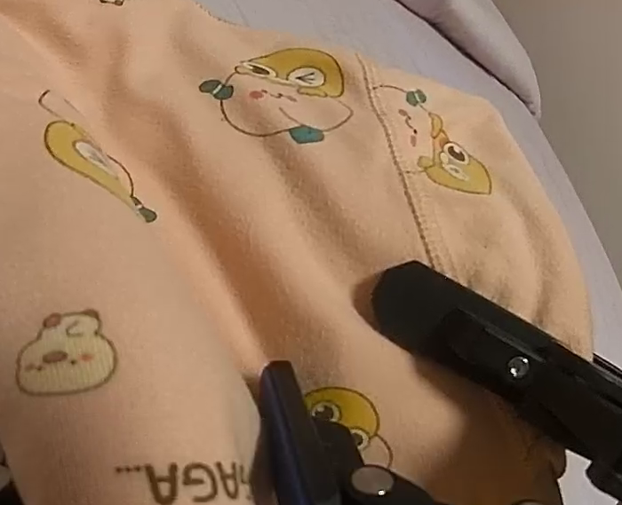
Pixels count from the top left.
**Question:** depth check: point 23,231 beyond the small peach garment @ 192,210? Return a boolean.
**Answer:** False

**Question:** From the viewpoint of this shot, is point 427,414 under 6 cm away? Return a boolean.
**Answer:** False

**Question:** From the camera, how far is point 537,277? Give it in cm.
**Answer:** 15.4 cm

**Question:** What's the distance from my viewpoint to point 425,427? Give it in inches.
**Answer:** 4.9 in

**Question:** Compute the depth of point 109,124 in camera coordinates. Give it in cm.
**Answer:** 12.9 cm

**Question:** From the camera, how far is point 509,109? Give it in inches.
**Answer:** 31.3 in

